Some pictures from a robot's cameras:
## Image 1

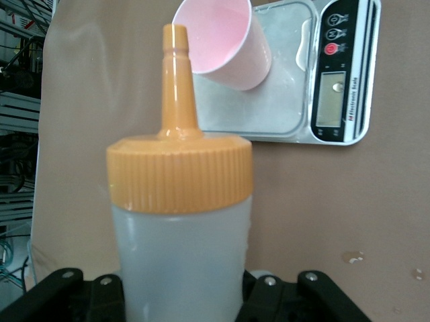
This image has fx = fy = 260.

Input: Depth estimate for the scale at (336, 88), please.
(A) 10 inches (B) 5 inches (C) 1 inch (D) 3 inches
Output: A
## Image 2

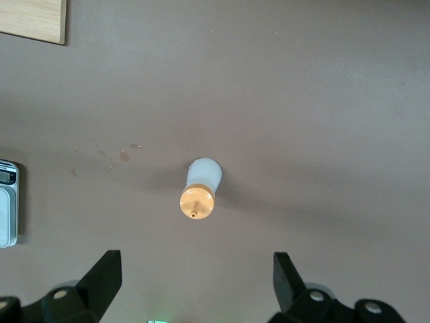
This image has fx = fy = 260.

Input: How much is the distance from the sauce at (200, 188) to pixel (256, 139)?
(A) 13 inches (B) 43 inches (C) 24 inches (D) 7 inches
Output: D
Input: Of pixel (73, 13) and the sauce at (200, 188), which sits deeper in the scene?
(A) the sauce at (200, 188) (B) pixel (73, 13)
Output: B
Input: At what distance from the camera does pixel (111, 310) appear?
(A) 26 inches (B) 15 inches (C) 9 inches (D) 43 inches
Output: A
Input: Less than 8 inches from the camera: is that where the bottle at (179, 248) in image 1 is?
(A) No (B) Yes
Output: B
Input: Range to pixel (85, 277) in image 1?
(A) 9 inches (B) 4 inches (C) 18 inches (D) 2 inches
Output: C
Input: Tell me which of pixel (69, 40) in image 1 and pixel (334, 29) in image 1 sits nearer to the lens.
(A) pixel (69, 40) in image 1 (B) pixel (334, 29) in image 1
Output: B
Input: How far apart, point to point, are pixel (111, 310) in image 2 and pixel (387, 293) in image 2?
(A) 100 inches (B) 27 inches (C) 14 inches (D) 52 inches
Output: B
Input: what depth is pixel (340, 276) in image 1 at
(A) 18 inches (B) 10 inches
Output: B
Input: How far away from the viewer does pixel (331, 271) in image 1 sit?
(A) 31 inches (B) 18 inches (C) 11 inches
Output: C
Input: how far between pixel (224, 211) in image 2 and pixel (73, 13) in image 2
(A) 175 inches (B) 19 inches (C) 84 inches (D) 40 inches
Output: B
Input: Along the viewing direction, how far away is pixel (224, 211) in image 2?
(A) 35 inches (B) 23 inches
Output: B
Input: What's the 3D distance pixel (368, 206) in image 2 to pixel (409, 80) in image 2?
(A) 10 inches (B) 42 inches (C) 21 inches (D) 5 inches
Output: A
